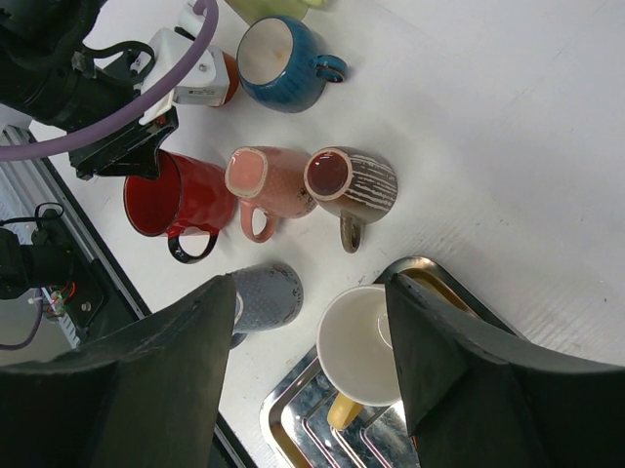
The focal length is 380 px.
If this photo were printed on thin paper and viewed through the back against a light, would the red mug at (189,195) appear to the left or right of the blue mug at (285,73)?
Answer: right
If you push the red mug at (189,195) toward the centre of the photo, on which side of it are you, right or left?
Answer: left
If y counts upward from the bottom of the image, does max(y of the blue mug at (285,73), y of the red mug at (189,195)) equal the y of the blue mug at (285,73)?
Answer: yes
